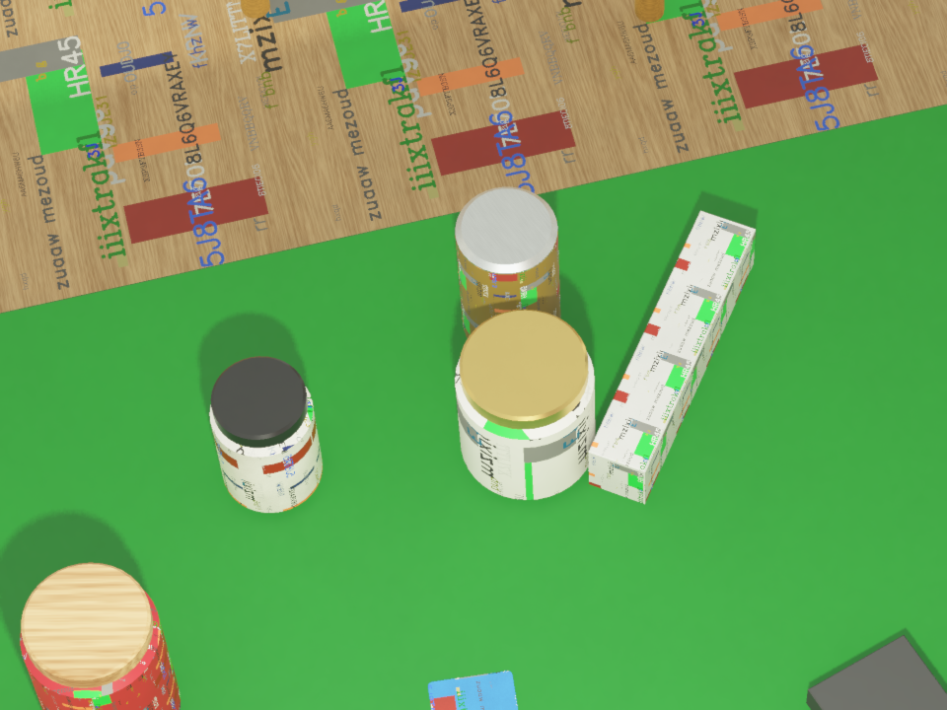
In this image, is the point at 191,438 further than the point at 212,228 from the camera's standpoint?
No

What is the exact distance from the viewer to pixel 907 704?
2034 mm

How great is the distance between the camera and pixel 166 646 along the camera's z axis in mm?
2010

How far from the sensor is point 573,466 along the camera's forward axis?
2120 mm

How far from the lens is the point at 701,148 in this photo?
3064 mm

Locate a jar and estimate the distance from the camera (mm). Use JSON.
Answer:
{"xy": [97, 643], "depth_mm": 1956}

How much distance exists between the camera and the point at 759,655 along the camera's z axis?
2.08 m

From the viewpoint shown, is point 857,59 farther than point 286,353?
Yes

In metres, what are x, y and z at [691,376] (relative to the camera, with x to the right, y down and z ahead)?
(0.142, 0.014, 2.139)

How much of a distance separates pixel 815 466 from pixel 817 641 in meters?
0.13

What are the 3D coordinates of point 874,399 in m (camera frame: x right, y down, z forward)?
(0.265, 0.030, 2.169)

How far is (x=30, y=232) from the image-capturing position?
3047mm

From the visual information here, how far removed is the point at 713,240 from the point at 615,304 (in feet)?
0.27

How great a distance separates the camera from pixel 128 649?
6.408 feet

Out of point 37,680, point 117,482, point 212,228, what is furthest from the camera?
point 212,228

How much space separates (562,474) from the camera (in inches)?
83.40

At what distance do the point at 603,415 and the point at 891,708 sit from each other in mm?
285

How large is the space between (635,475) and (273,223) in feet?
3.27
